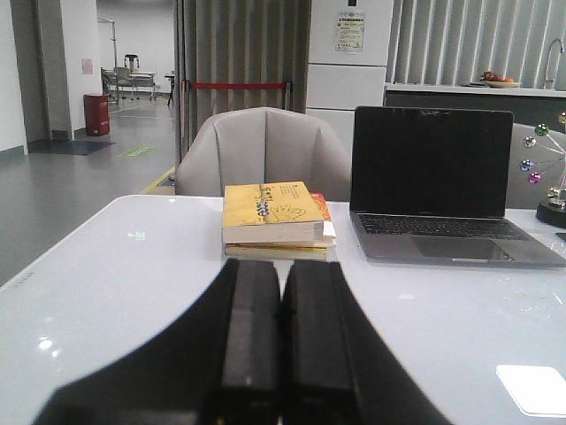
Q1. Is the laptop seen at column 439, row 187 in excess of 59 centimeters from the lens?
A: Yes
B: No
A1. A

Q2. How far is the wall notice seen at column 350, row 32 from the laptop seen at column 439, row 187?
A: 132.0 centimeters
B: 245.4 centimeters
A2. B

Q3. please estimate depth for the wall notice seen at column 350, row 32
A: 302.2 centimeters
B: 198.8 centimeters
C: 130.8 centimeters
D: 459.2 centimeters
A3. A

Q4. Checking: how far is the yellow book cover seen at column 270, row 204 from my camera right now?
A: 68.9 centimeters
B: 38.9 centimeters
A4. A

Q5. What depth would a depth sensor at the camera report for the point at column 327, row 48?
A: 672.1 centimeters
B: 454.1 centimeters
C: 306.8 centimeters
D: 207.3 centimeters
A5. C

Q6. Is the point at column 467, row 331 nearer the camera than the point at column 474, row 140 is?
A: No
B: Yes
A6. B

Q7. For this image, is the point at column 541, row 340 less than 20 centimeters away from the camera?
A: No
B: Yes
A7. A

